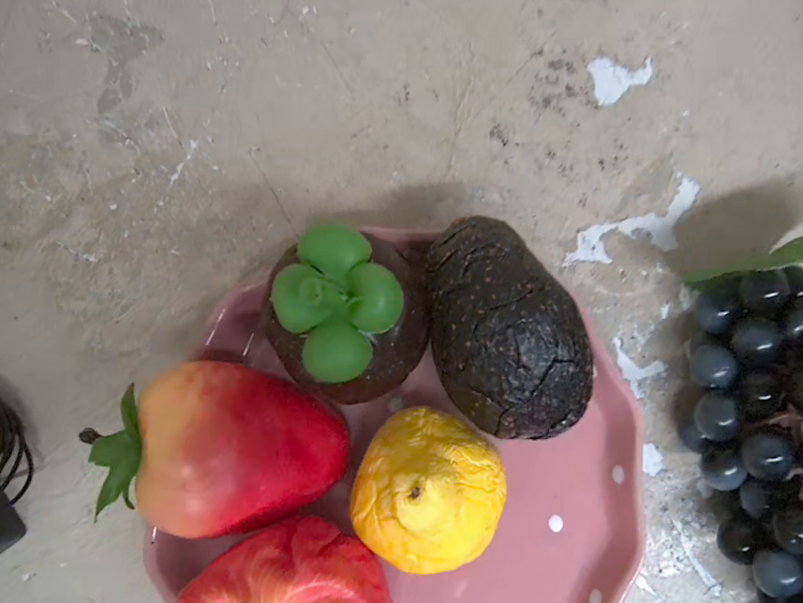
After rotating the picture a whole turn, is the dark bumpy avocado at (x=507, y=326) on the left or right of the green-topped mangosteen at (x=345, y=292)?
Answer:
Right
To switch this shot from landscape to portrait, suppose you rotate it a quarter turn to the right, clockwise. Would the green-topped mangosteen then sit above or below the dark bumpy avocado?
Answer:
Above
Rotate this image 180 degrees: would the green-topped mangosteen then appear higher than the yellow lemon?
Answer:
No
